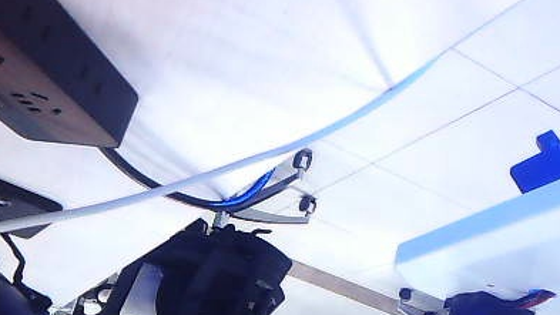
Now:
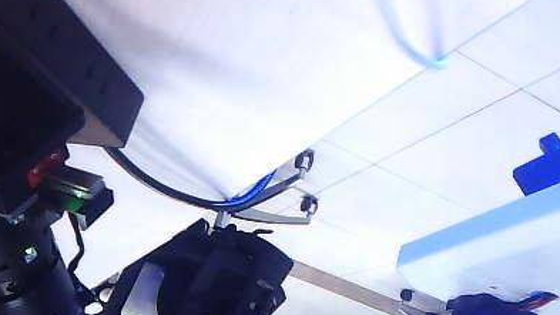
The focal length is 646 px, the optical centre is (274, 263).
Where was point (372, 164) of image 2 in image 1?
[370, 163]
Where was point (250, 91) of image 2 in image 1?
[245, 91]
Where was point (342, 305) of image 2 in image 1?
[341, 305]
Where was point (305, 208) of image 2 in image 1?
[304, 208]
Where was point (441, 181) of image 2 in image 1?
[439, 180]
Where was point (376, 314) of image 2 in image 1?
[376, 313]
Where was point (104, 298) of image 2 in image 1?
[103, 299]
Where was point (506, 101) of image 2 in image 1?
[504, 100]
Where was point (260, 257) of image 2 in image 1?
[258, 257]
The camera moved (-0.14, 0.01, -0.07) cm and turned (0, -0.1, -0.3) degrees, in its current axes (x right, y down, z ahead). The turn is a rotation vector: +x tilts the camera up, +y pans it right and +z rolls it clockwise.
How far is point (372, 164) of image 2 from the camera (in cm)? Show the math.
Same point in image 1: (370, 163)
Lens distortion: small
Corrected for the turn = (370, 163) rotated by (0, 0.1, 0.3) degrees = (372, 163)
Shift in y = 163 - 164 = -1 px, too small to triangulate
Depth by eye: about 211.4 cm
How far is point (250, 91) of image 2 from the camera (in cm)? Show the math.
Same point in image 1: (245, 91)
Lens distortion: small
Corrected for the turn = (245, 91) rotated by (0, 0.1, 0.3) degrees = (247, 91)
Shift in x = 247 - 250 = -3 px, too small to triangulate
Depth by eye: about 32.7 cm
